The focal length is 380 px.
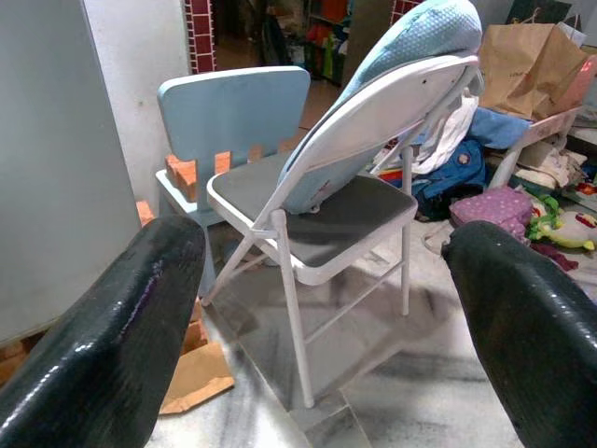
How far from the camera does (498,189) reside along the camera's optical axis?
130.7cm

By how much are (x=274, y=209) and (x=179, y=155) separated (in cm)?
31.7

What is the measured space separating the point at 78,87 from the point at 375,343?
846mm

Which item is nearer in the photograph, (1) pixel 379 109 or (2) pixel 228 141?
(1) pixel 379 109

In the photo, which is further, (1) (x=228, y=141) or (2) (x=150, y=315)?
(1) (x=228, y=141)

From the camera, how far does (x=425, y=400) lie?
33.72 inches

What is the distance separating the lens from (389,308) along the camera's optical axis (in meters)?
1.06

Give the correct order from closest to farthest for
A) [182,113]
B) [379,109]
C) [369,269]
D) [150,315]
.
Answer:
[150,315], [379,109], [182,113], [369,269]

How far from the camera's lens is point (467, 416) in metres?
0.83

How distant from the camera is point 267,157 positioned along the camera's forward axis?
94.2cm

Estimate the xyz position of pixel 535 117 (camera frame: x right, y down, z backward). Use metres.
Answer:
(0.807, -0.354, -1.269)

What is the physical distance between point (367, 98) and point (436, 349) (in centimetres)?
74.2

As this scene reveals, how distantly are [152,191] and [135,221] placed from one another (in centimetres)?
41.6

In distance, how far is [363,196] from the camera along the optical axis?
33.20 inches

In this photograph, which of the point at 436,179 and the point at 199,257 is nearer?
the point at 199,257

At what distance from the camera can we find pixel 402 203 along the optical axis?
32.85 inches

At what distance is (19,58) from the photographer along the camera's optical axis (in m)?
0.52

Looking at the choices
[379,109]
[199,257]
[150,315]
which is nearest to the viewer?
[150,315]

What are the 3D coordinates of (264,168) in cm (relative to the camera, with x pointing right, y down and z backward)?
(-8.3, -12.6, -90.0)

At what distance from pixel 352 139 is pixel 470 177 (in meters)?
0.92

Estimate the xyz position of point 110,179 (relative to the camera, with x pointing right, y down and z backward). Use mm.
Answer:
(-341, -75, -675)

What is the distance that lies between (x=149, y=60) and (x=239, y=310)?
0.70 meters

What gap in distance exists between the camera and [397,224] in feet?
2.66
